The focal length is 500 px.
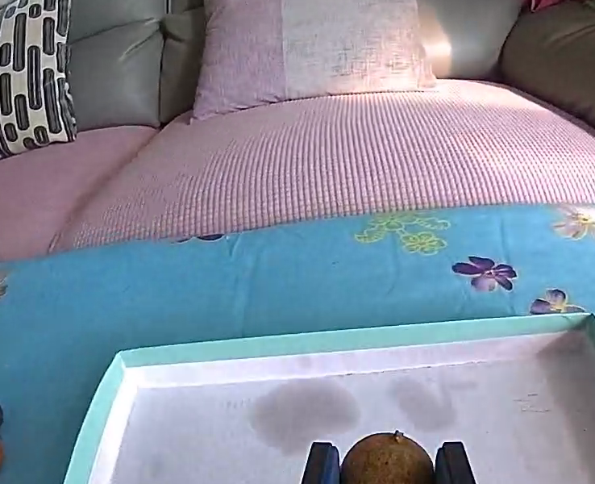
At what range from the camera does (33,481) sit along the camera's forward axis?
245mm

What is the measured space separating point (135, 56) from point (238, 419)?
3.082 feet

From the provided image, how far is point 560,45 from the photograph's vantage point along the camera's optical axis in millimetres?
738

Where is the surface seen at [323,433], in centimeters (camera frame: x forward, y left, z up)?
(24.7, -1.2, -10.0)

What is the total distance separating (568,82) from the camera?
0.677 metres

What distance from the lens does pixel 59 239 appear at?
0.589 m

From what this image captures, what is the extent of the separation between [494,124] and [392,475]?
578 mm

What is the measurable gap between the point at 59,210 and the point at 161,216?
0.236m

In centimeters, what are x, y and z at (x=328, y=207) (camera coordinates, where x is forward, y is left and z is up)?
(49.1, -3.0, 3.4)

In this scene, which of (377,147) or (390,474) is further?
(377,147)

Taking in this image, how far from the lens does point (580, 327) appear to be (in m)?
0.254

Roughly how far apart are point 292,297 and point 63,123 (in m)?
0.756

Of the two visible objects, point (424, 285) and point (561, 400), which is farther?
point (424, 285)

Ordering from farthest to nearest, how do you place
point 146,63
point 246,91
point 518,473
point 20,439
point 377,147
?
point 146,63, point 246,91, point 377,147, point 20,439, point 518,473

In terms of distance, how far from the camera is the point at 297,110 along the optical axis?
0.734 meters

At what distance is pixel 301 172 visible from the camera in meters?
0.541

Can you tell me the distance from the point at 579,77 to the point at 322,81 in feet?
1.330

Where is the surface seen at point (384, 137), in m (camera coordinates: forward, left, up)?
(0.584, -0.102, 0.128)

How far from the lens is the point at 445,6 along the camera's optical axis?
892 millimetres

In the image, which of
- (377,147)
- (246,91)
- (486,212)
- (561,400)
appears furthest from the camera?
(246,91)

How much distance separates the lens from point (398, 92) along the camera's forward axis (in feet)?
2.515

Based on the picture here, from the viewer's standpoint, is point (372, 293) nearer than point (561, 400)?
No

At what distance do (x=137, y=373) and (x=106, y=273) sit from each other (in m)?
0.168
